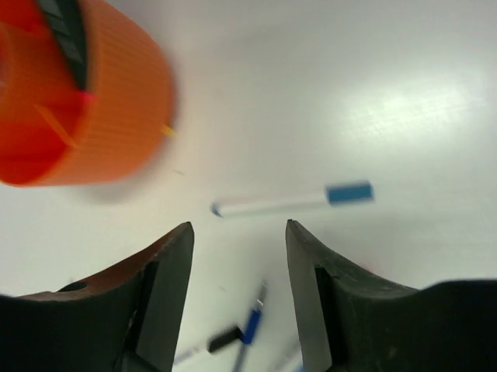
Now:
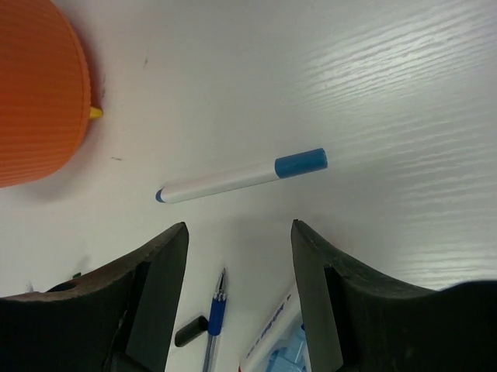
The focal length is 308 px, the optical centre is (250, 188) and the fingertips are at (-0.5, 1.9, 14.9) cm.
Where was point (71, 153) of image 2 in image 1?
[138, 162]
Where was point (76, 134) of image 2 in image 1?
[146, 146]
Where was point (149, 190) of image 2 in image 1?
[205, 203]
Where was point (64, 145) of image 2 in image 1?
[134, 155]
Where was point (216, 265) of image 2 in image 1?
[257, 278]
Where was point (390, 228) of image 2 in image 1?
[425, 261]
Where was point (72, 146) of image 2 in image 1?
[140, 157]
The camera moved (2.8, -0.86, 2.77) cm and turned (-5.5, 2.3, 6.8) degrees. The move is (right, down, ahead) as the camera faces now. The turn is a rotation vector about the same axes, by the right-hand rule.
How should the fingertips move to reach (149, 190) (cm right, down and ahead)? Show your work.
Same point in image 1: (205, 203)
Lens distortion: small
Corrected for the turn = (205, 203) rotated by (5.5, -2.3, -6.8) degrees = (193, 179)
Shift in x = 193 - 149 = 44 px
Pixels from centre = 193 - 250 = -57 px
Depth = (focal length × move right - pixels from centre × move ahead) / shift = (308 × 2.8 - (-57) × 2.77) / 44 = (862.4 - (-157.89)) / 44 = 1020.29 / 44 = 23.2 cm
Right of the camera = (x - centre x) × depth / focal length = (149 - 250) × 23.2 / 308 = -7.6 cm
Down from the camera = (y - centre y) × depth / focal length = (190 - 188) × 23.2 / 308 = 0.2 cm
From the fingertips = (right, down, depth) - fingertips = (-7.6, 0.2, 23.2) - (-0.5, 1.9, 14.9) = (-7.1, -1.7, 8.3) cm
If I closed now, would that point be between the fingertips? no
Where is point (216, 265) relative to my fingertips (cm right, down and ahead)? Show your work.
Same point in image 1: (257, 278)
Lens distortion: small
Corrected for the turn = (257, 278) rotated by (5.5, -2.3, -6.8) degrees = (253, 246)
Shift in x = 253 - 216 = 37 px
Pixels from centre = 253 - 250 = 3 px
Depth = (focal length × move right - pixels from centre × move ahead) / shift = (308 × 2.8 - 3 × 2.77) / 37 = (862.4 - 8.31) / 37 = 854.09 / 37 = 23.1 cm
Right of the camera = (x - centre x) × depth / focal length = (216 - 250) × 23.1 / 308 = -2.6 cm
Down from the camera = (y - centre y) × depth / focal length = (265 - 188) × 23.1 / 308 = 5.8 cm
From the fingertips = (right, down, depth) - fingertips = (-2.6, 5.8, 23.1) - (-0.5, 1.9, 14.9) = (-2.1, 3.9, 8.2) cm
If I closed now, would that point be between the fingertips? no
